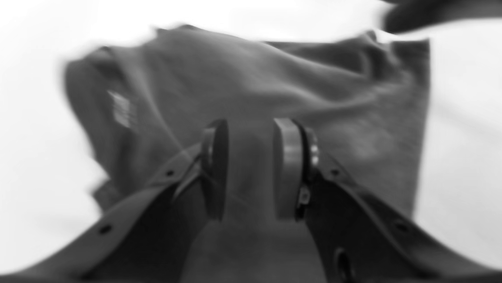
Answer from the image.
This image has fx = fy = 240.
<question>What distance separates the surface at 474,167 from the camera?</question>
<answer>About 0.168 m</answer>
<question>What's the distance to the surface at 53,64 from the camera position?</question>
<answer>About 0.230 m</answer>
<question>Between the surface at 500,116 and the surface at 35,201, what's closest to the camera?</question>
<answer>The surface at 500,116</answer>
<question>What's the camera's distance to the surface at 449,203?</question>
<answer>About 0.173 m</answer>
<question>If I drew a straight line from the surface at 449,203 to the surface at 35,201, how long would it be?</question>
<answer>About 0.378 m</answer>
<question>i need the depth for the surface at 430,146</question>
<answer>About 0.175 m</answer>
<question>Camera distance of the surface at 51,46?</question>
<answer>About 0.229 m</answer>
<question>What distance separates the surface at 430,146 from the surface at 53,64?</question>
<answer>About 0.335 m</answer>
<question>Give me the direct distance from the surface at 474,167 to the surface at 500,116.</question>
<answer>About 0.041 m</answer>
